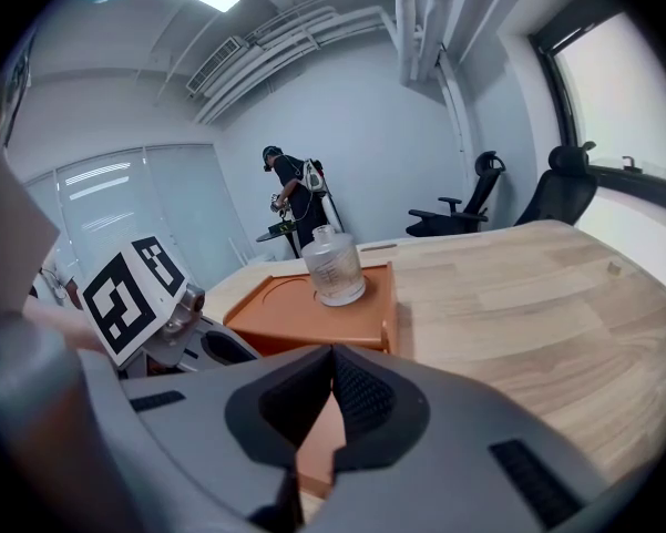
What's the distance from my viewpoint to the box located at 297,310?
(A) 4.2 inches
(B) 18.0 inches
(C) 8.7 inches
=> (C)
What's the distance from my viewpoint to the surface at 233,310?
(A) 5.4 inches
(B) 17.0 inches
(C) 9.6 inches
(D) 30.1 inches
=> (C)
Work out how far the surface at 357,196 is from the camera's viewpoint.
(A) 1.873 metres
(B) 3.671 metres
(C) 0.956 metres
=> (A)
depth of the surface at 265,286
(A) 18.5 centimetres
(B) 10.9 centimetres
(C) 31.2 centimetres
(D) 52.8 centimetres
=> (C)
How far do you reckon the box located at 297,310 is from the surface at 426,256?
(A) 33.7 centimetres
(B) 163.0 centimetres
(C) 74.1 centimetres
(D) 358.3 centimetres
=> (A)
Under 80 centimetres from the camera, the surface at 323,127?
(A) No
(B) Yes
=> (A)
